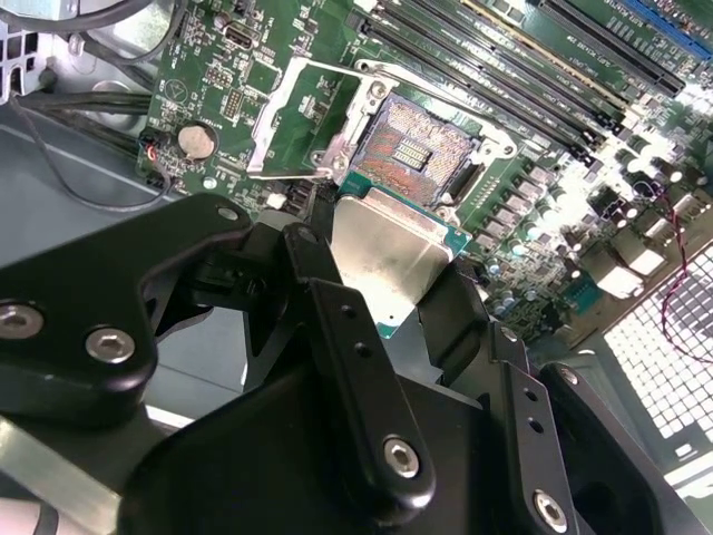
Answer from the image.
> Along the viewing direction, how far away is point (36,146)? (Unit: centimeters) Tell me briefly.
Looking through the camera, point (36,146) is about 24.8 cm away.
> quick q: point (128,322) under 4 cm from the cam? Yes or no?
No
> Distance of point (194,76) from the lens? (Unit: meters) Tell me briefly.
In this image, the depth of point (194,76) is roughly 0.235 m.
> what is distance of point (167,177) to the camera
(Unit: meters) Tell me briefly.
Along the camera's viewing axis, point (167,177) is 0.258 m out.
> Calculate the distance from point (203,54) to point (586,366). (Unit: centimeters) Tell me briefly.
The distance of point (203,54) from point (586,366) is about 28.6 cm.
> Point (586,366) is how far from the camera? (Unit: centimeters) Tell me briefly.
Point (586,366) sits 27.3 cm from the camera.
